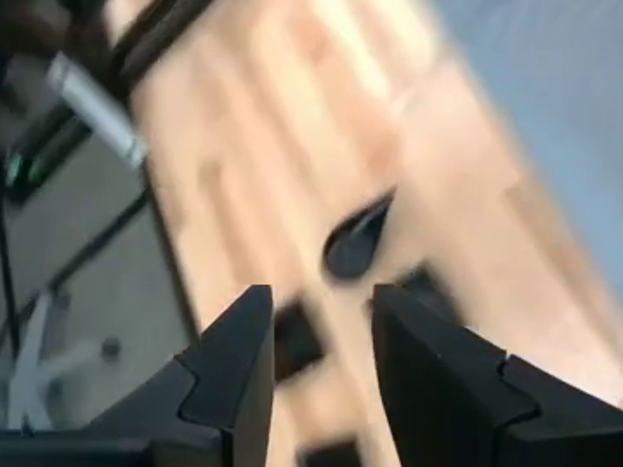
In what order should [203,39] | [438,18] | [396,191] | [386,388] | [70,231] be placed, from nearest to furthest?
[386,388], [438,18], [396,191], [203,39], [70,231]

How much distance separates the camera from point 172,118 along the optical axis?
2.205ft

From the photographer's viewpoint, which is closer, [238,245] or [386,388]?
[386,388]

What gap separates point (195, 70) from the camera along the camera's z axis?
66.7 cm

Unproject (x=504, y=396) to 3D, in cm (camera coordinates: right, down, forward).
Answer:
(2.2, 1.9, 6.6)

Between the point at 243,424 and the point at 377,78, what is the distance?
48.2cm

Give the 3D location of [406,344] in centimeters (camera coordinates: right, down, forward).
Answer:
(1.4, 1.7, 8.7)

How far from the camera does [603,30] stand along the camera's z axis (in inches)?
10.18

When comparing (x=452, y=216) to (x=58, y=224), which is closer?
(x=452, y=216)

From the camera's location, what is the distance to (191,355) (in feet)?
0.25

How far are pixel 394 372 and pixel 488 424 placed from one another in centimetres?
3.1

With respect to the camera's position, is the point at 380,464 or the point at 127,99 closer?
the point at 380,464

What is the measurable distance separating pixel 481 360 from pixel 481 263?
14.44 inches

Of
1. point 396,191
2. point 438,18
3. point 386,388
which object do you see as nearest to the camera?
point 386,388

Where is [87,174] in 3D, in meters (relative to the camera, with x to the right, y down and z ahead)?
(-0.319, -0.084, 0.786)

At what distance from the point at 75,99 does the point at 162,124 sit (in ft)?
0.36

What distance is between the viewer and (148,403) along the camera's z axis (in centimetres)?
6.3

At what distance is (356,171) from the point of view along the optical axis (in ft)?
1.66

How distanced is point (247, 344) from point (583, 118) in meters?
0.23

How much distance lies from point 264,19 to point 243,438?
611mm

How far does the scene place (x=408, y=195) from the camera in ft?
1.55

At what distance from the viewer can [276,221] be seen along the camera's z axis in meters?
0.55

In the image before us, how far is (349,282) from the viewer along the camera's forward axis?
1.590 feet
